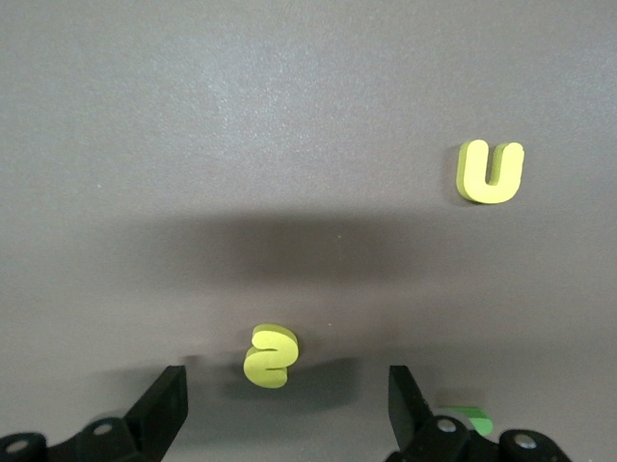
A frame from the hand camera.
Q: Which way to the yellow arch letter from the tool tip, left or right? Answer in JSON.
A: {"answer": "right"}
